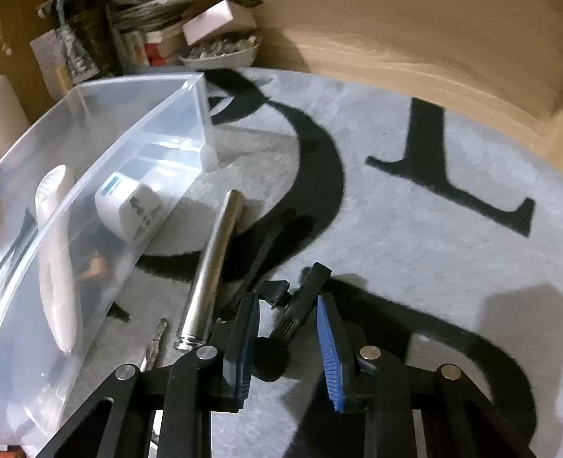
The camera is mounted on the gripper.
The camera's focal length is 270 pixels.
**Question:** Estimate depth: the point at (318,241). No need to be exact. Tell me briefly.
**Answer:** 0.16 m from the camera.

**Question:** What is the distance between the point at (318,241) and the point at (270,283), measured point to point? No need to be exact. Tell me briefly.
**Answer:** Around 0.05 m.

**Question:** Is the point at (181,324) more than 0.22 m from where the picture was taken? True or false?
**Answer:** false

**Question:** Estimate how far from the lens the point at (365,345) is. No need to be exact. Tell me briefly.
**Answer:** Somewhere near 0.08 m.

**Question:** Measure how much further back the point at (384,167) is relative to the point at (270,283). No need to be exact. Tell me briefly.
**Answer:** By about 0.07 m.

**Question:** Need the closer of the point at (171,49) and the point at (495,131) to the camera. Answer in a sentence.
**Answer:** It looks like the point at (495,131) is nearer.

